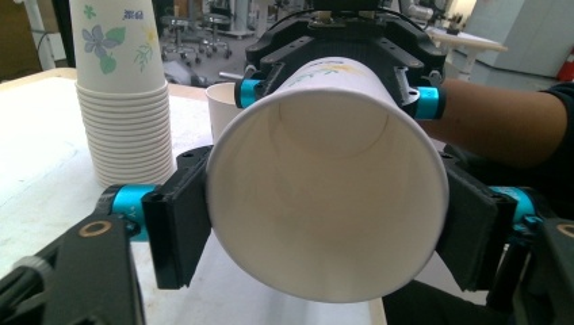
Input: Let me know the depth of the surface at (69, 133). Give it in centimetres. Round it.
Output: About 35 cm.
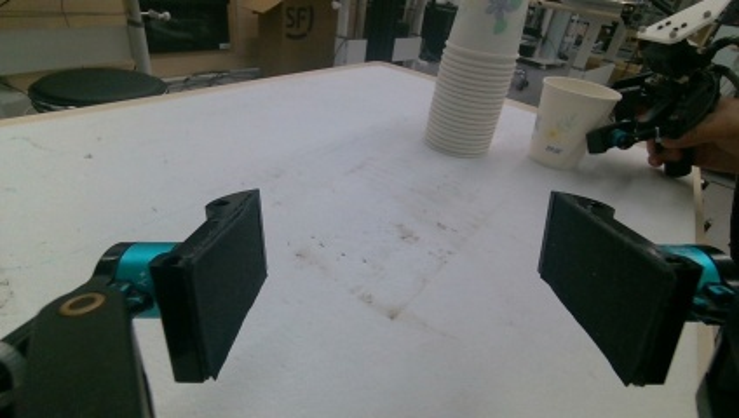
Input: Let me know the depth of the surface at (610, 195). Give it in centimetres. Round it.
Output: About 36 cm.
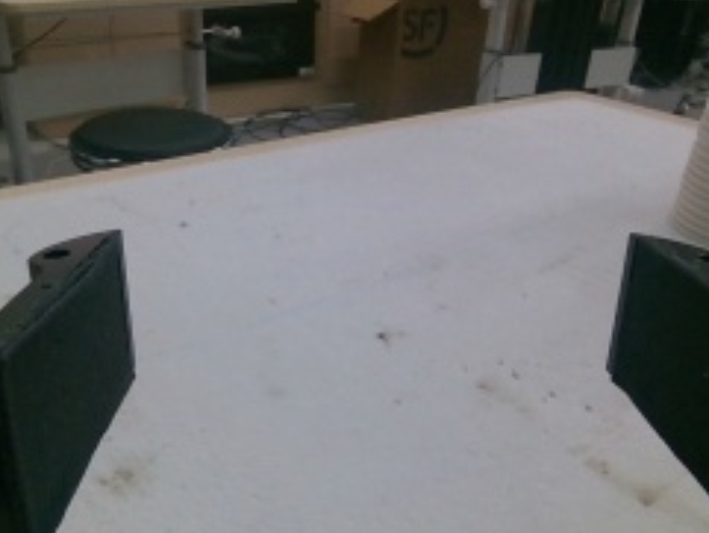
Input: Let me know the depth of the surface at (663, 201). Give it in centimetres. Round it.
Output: About 46 cm.
